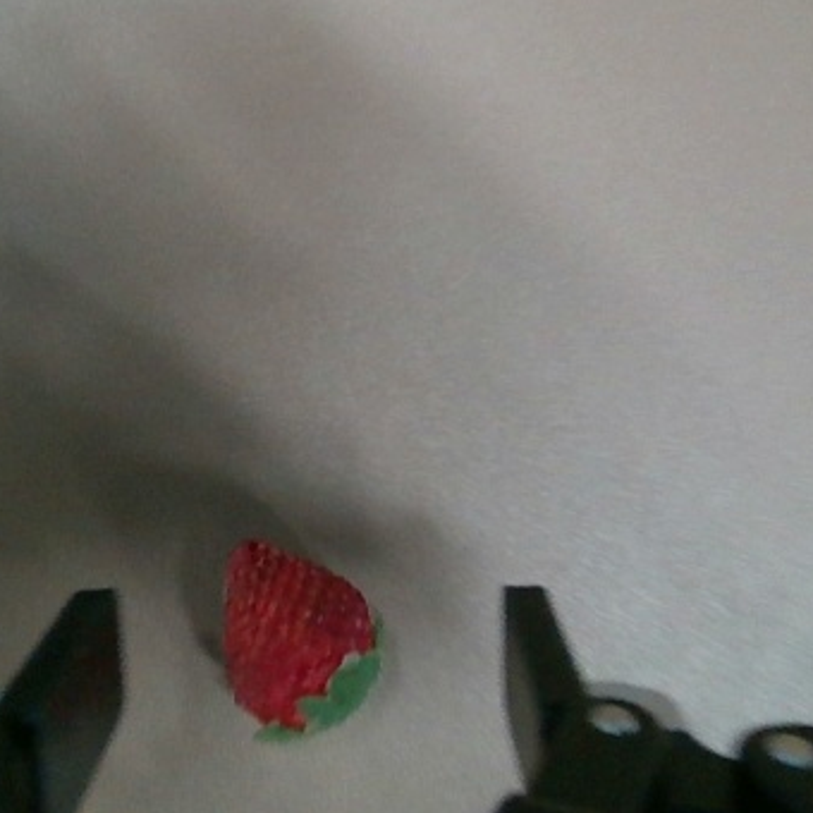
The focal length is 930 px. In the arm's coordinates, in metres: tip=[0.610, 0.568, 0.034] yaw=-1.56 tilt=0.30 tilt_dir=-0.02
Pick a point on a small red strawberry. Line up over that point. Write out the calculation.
Small red strawberry: at (297, 642)
Spot straight below the gripper: (315, 608)
Offset right in the image ≈ -0.003 m
Offset up in the image ≈ -0.006 m
Image right, in the arm's axes = (cos(yaw), sin(yaw)) = (cos(-1.56), sin(-1.56)) = (0.011, -1.000)
Image up, in the arm's axes = (-sin(yaw), cos(yaw)) = (1.000, 0.011)
Move = offset right * image right + offset up * image up = -0.003 * (0.011, -1.000) + (-0.006) * (1.000, 0.011) = (-0.006, 0.003) m
Goal = tip + move = (0.610, 0.568) + (-0.006, 0.003) = (0.604, 0.571) m
Length of the move = sqrt((-0.006)^2 + 0.003^2) = 0.007 m
Lined up before moving (within 0.02 m)? 0.007 < 0.02, so yes
